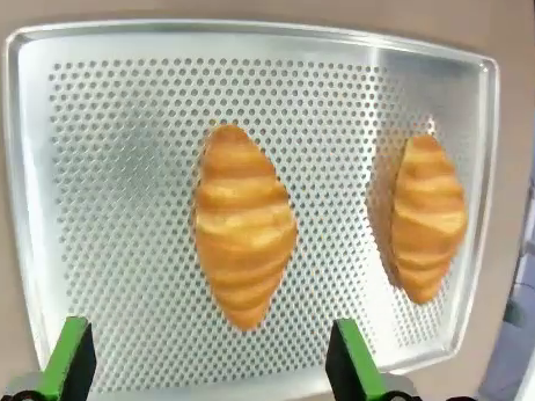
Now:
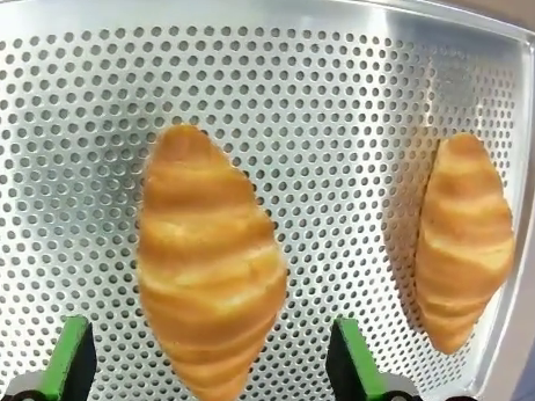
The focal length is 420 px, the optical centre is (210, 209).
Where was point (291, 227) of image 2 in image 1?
[299, 199]
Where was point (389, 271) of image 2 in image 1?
[371, 236]
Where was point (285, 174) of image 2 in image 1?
[295, 161]
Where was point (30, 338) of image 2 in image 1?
[109, 279]
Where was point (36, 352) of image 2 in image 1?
[111, 290]
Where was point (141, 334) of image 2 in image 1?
[192, 275]
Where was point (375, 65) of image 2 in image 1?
[358, 86]
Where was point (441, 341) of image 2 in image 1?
[415, 294]
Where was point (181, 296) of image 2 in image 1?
[228, 234]
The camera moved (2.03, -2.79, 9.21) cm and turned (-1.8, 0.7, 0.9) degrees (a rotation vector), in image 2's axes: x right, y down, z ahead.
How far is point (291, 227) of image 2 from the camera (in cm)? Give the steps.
Same point in image 1: (299, 199)
Lens distortion: small
Without the rotation = (299, 199) rotated by (1.8, -0.7, -0.9) degrees = (293, 184)
Parallax in y = 184 - 227 = -43 px
Pixels from centre = 184 - 209 = -25 px
Depth = (focal length * move down - pixels from centre * move ahead) / parallax = (420 * (-2.79) - (-25) * 9.21) / (-43) = (-1171.8 - (-230.25)) / (-43) = -941.55 / (-43) = 21.9 cm
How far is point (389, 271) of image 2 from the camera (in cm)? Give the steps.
Same point in image 1: (371, 236)
Lens distortion: too large to triangulate
Depth by eye ~ 24.1 cm
